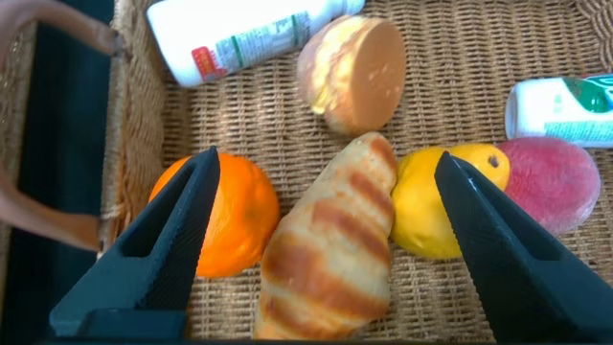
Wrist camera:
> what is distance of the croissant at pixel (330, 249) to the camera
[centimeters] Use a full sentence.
Along the camera's viewing axis, the croissant at pixel (330, 249) is 15.7 centimeters out.
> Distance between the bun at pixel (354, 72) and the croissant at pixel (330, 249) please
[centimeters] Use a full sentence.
distance from the bun at pixel (354, 72) to the croissant at pixel (330, 249) is roughly 10.5 centimeters
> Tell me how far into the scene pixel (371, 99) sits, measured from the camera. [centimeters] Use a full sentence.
Relative to the camera, pixel (371, 99) sits at a depth of 20.3 centimeters.
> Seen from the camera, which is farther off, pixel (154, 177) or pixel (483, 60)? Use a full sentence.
Of pixel (154, 177) and pixel (483, 60), the camera is farther from pixel (483, 60).
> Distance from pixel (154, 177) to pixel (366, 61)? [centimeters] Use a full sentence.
The estimated distance from pixel (154, 177) to pixel (366, 61) is 15.5 centimeters.
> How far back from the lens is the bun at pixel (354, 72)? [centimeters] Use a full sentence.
The estimated depth of the bun at pixel (354, 72) from the camera is 18.6 centimeters.
